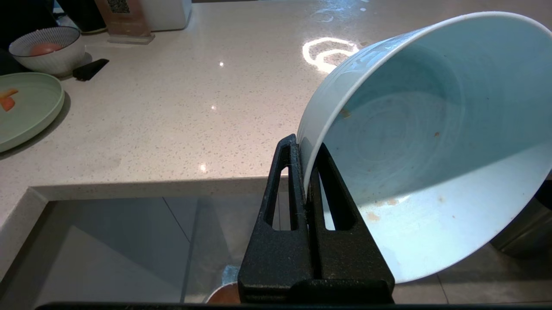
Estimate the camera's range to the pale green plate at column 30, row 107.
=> 17.9 in.
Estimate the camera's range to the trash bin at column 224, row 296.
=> 32.3 in.
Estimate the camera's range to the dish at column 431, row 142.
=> 8.4 in.
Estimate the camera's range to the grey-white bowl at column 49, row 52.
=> 19.2 in.
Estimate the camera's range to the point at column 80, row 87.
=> 20.1 in.
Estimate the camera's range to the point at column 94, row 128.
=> 17.2 in.
